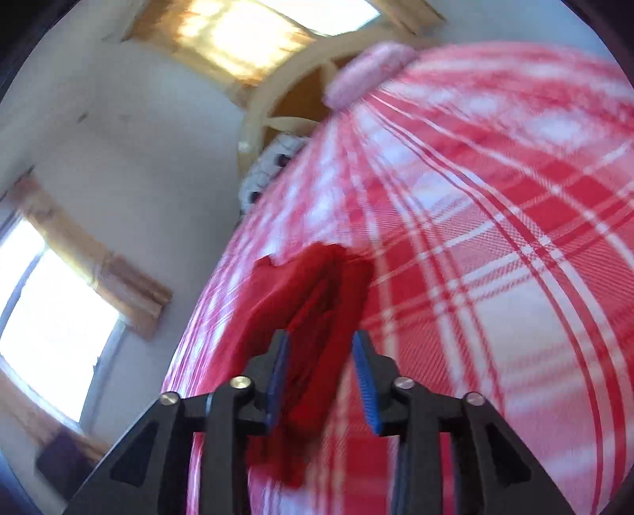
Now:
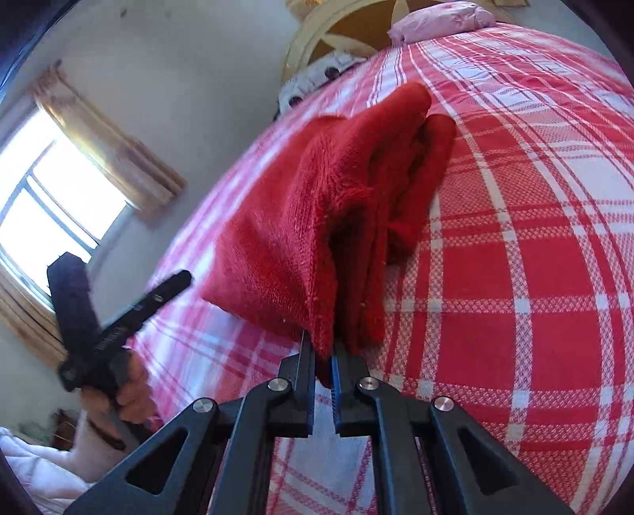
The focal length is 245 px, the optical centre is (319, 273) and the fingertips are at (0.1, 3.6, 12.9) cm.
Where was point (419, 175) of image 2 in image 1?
[330, 342]
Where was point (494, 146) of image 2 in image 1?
[404, 297]
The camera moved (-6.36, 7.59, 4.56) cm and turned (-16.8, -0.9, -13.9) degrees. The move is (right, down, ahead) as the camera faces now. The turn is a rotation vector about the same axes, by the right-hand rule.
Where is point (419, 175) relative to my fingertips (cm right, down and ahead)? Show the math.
In image 1: (330, 342)
Lens distortion: too large to triangulate
Depth by eye ≈ 14.8 cm
Right of the camera ≈ 6.9 cm
Down from the camera ≈ -6.7 cm
Offset = (right, down, depth) - fingertips = (6.9, -6.7, 14.8) - (0.1, 3.6, 12.9) = (6.8, -10.3, 1.9) cm
Between the fingers? no
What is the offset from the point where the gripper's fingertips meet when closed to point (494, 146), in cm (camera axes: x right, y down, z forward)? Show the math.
In image 1: (404, 297)
Lens distortion: too large to triangulate
Depth by eye ≈ 12.7 cm
Right of the camera ≈ 12.9 cm
Down from the camera ≈ -9.3 cm
Offset = (right, down, depth) - fingertips = (12.9, -9.3, 12.7) - (0.1, 3.6, 12.9) = (12.8, -12.9, -0.2) cm
Between the fingers? no
